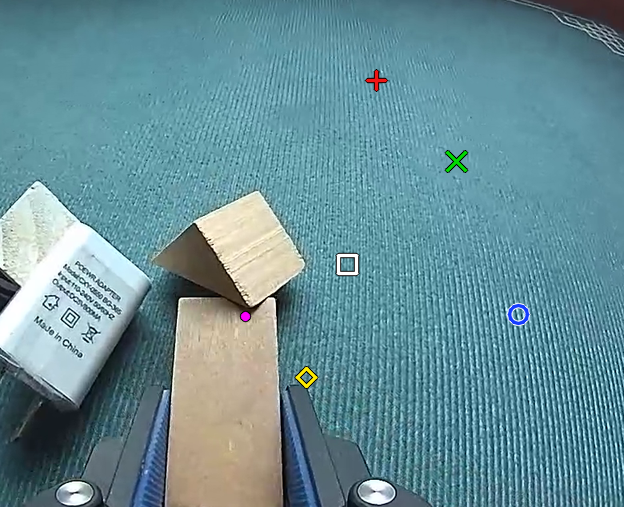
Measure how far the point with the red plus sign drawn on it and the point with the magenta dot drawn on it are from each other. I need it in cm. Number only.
16.5
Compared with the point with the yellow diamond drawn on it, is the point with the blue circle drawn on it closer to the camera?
no
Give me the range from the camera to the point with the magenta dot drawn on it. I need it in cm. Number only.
13.0
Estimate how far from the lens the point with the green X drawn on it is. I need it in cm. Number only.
20.8
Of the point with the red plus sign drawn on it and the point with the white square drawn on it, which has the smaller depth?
point with the white square drawn on it
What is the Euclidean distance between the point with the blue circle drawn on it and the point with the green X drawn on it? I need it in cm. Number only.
7.8
